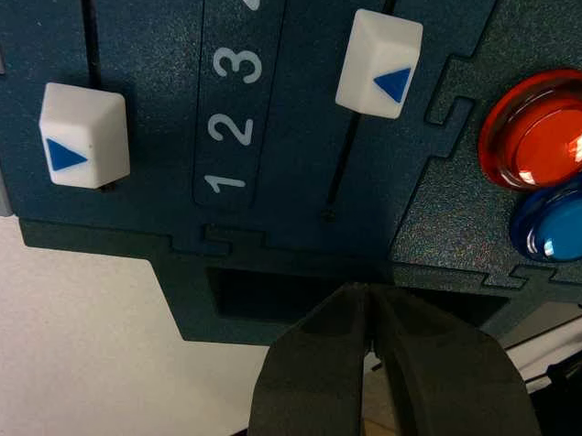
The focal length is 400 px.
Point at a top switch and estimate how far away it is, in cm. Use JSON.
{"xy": [384, 41], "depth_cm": 6.6}
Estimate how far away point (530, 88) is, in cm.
8.2
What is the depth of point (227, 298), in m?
0.13
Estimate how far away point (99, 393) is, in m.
0.29
